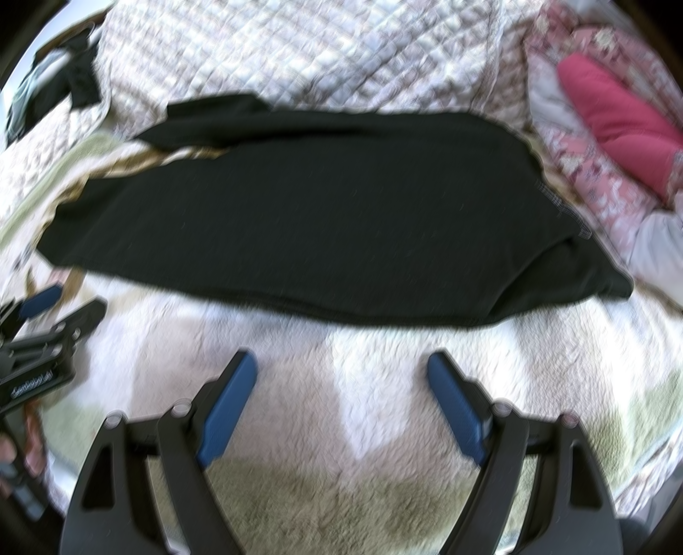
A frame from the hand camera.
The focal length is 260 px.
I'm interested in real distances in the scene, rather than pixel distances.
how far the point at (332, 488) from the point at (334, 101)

0.468 metres

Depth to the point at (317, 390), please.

0.106 metres

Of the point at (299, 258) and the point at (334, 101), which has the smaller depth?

The point at (299, 258)

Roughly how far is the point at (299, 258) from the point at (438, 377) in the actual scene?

0.092 metres

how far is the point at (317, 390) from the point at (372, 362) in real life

0.027 metres

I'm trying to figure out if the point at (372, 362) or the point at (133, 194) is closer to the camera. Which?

The point at (372, 362)

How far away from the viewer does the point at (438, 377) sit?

0.095 metres

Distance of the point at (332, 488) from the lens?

0.080 metres

